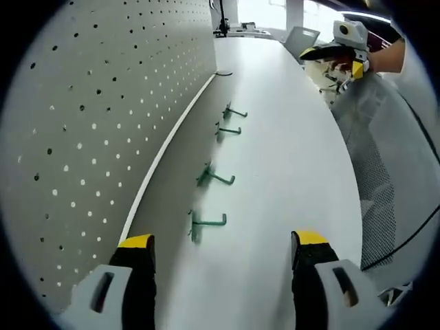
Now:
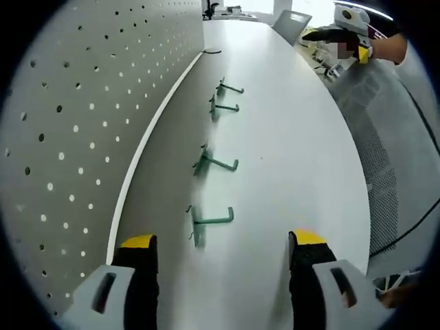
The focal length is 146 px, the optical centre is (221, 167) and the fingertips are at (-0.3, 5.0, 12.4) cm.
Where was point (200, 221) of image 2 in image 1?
[198, 222]
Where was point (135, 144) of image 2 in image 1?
[146, 164]
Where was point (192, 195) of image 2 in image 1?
[194, 202]
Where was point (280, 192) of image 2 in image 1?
[270, 203]
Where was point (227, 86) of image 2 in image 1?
[233, 111]
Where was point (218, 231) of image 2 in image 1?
[214, 231]
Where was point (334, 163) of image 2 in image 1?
[326, 179]
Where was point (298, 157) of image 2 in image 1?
[291, 174]
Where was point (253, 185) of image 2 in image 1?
[246, 197]
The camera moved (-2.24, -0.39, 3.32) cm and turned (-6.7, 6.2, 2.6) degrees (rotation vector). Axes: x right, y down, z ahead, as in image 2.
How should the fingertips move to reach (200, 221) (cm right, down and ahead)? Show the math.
Same point in image 1: (198, 222)
Lens distortion: small
With the camera's turn undone = (198, 222) rotated by (6.7, -6.2, -2.6) degrees = (185, 206)
Shift in x = 185 - 200 = -15 px
Pixels from centre = 185 - 221 = -36 px
Depth = (focal length · move right - pixels from centre · move ahead) / shift = (146 · (-2.24) - (-36) · 3.32) / (-15) = (-327.04 - (-119.52)) / (-15) = -207.52 / (-15) = 13.8 cm
Right of the camera ≈ -2.1 cm
Down from the camera ≈ 5.4 cm
From the fingertips = (right, down, depth) - fingertips = (-2.1, 5.4, 13.8) - (-0.3, 5.0, 12.4) = (-1.8, 0.4, 1.4) cm
Would closing now pinch that exact spot? maybe
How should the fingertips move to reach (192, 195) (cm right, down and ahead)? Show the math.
Same point in image 1: (194, 202)
Lens distortion: small
With the camera's turn undone = (194, 202) rotated by (6.7, -6.2, -2.6) degrees = (179, 187)
Shift in x = 179 - 192 = -13 px
Pixels from centre = 179 - 221 = -42 px
Depth = (focal length · move right - pixels from centre · move ahead) / shift = (146 · (-2.24) - (-42) · 3.32) / (-13) = (-327.04 - (-139.44)) / (-13) = -187.6 / (-13) = 14.4 cm
Right of the camera = (x - centre x) · depth / focal length = (192 - 221) · 14.4 / 146 = -2.9 cm
Down from the camera = (y - centre y) · depth / focal length = (195 - 167) · 14.4 / 146 = 2.8 cm
From the fingertips = (right, down, depth) - fingertips = (-2.9, 2.8, 14.4) - (-0.3, 5.0, 12.4) = (-2.6, -2.2, 2.0) cm
Would closing now pinch that exact spot? no
